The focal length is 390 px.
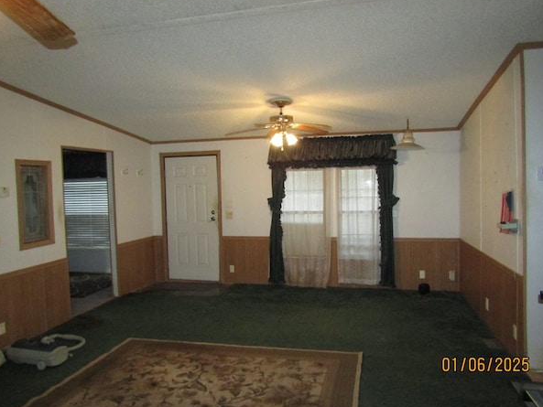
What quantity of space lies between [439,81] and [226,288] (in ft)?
12.7

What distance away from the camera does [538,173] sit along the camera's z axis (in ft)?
9.37

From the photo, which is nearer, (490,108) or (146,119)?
(490,108)

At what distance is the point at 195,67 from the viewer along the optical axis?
3.26m

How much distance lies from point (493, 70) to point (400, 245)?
2.72 m

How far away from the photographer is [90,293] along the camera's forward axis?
222 inches

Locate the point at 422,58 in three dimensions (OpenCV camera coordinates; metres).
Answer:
(1.18, -1.14, 3.05)

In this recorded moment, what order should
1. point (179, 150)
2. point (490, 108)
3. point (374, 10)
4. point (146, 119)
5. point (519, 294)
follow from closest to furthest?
point (374, 10), point (519, 294), point (490, 108), point (146, 119), point (179, 150)

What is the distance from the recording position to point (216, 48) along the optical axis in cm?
292

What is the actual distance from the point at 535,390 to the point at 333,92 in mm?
2892

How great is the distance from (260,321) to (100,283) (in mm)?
3174

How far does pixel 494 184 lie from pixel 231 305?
325 cm

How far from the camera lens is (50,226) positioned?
169 inches

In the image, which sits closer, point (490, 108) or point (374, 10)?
point (374, 10)

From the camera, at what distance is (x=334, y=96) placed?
3986 millimetres

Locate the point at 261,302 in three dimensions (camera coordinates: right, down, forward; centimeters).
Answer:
(-13, 127, 501)

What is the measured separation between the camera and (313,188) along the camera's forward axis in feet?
18.4

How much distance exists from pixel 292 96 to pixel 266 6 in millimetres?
1596

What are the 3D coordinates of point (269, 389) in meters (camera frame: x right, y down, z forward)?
(-0.01, 1.36, 2.85)

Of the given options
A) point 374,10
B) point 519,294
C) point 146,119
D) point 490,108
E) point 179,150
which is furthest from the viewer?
point 179,150

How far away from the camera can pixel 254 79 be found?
3.48m

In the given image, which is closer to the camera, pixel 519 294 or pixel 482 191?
pixel 519 294

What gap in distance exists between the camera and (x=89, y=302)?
16.9 ft
